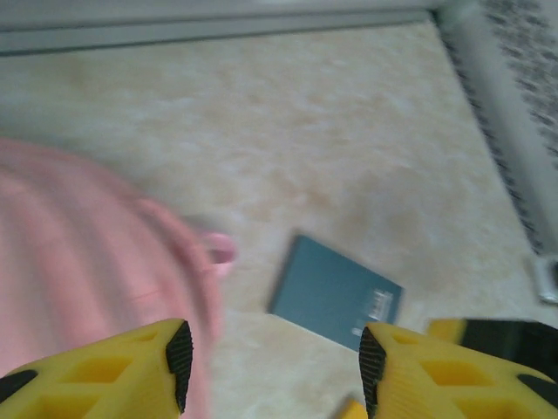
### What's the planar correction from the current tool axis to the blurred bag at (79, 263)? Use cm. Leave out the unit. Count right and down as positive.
-12.1, 4.9

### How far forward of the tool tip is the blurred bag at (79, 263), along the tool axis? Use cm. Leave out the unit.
10.5

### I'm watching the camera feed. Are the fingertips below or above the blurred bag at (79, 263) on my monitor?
below

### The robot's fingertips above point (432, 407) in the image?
yes

